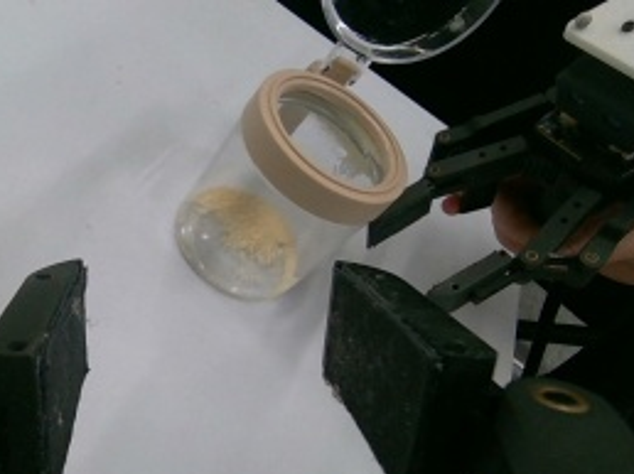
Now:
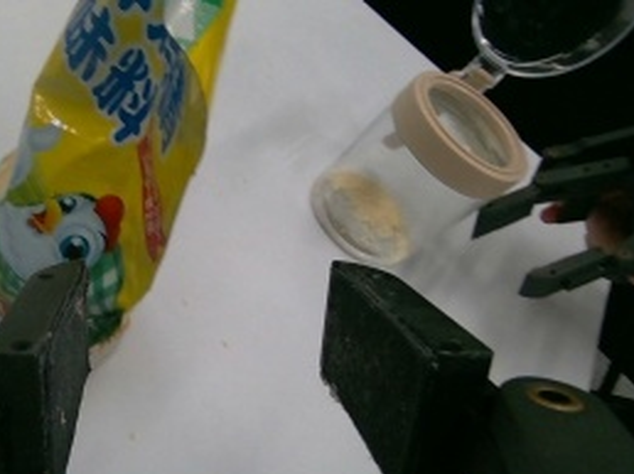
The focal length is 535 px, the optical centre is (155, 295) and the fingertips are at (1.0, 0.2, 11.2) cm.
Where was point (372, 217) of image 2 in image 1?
[251, 240]
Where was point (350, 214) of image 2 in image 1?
[222, 243]
